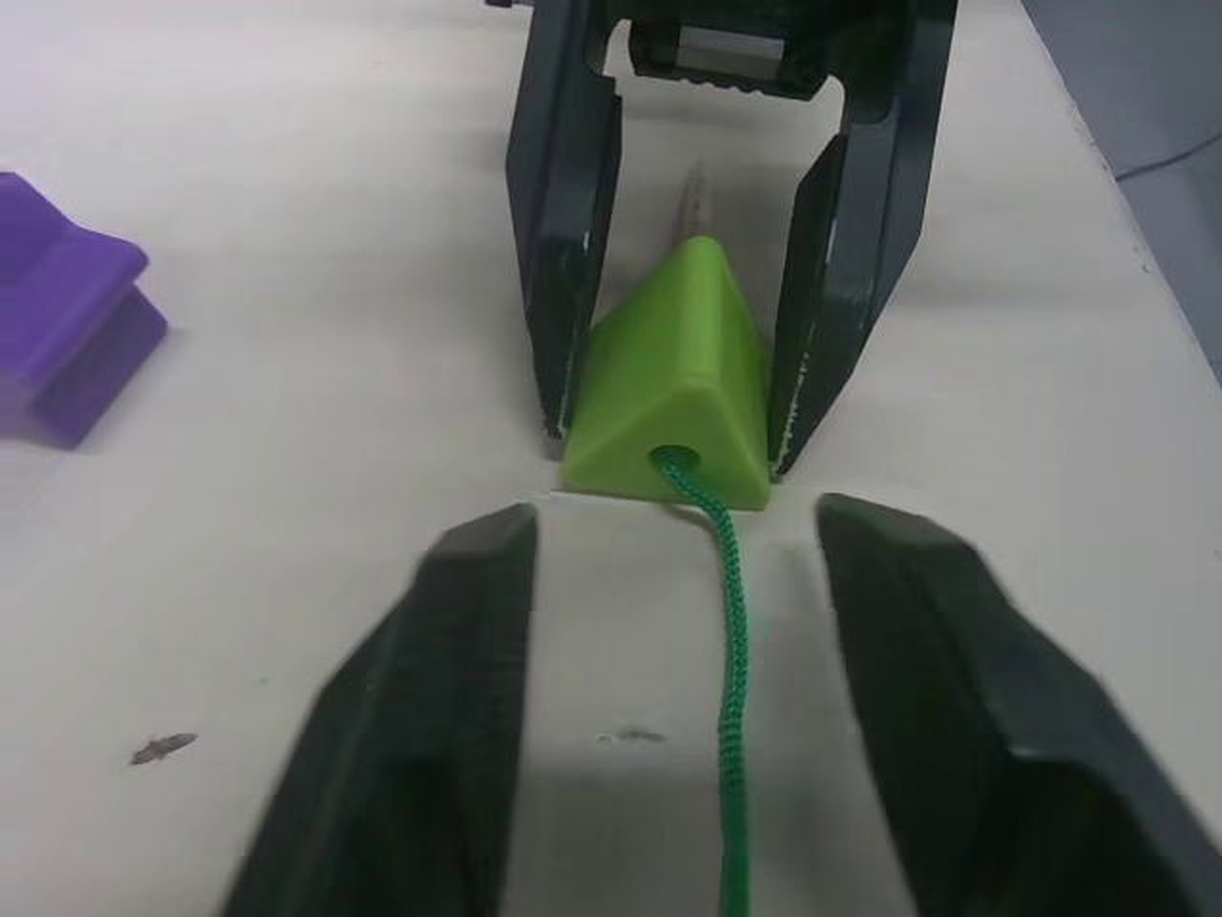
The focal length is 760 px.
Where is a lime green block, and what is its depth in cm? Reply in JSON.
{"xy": [673, 377], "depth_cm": 9.8}
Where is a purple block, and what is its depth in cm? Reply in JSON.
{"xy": [79, 325], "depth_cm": 11.1}
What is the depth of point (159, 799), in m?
0.090
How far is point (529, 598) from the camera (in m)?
0.087
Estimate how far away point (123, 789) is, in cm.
9.0
